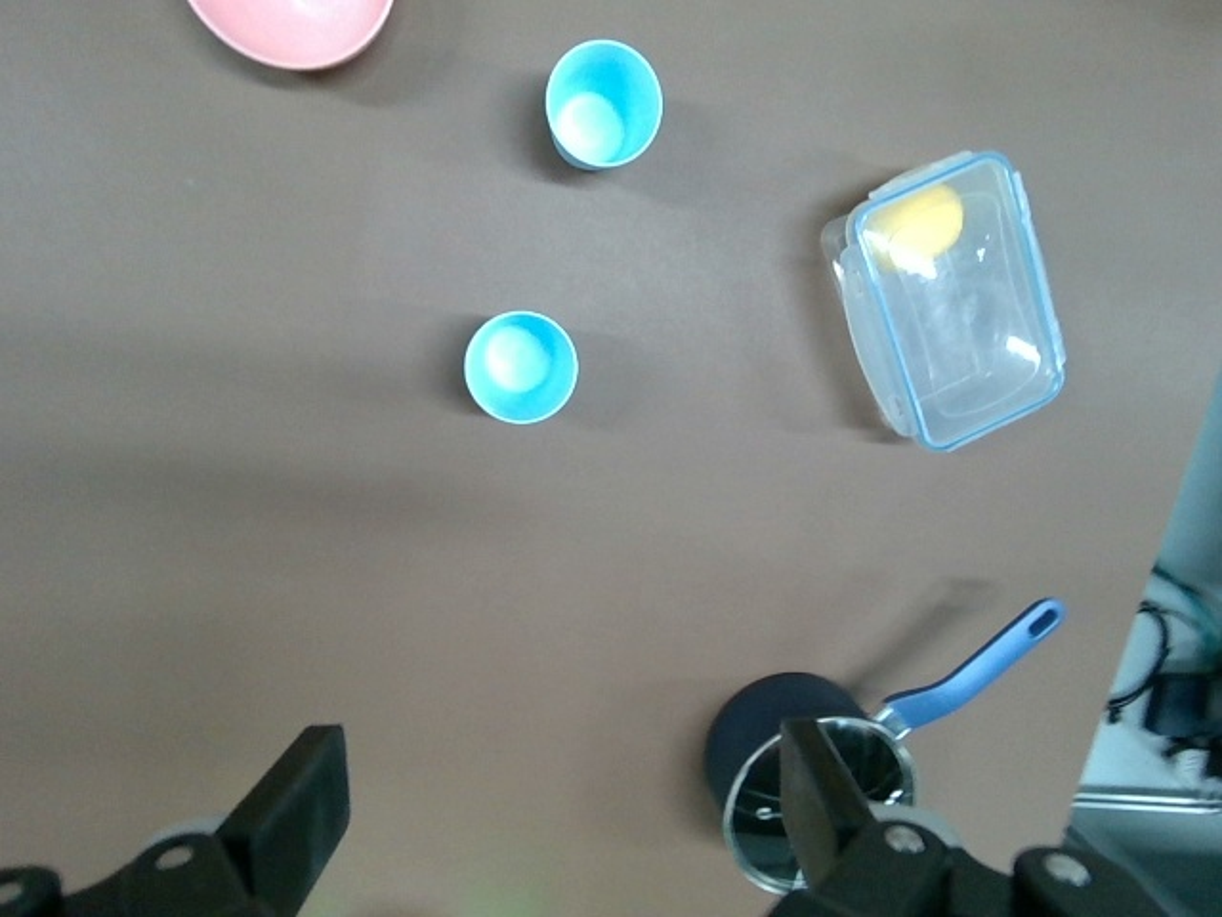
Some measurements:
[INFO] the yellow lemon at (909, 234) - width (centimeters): 5.1
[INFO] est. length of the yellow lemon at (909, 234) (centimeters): 7.5
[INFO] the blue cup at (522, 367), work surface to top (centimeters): 5.1
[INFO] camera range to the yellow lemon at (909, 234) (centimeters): 55.4
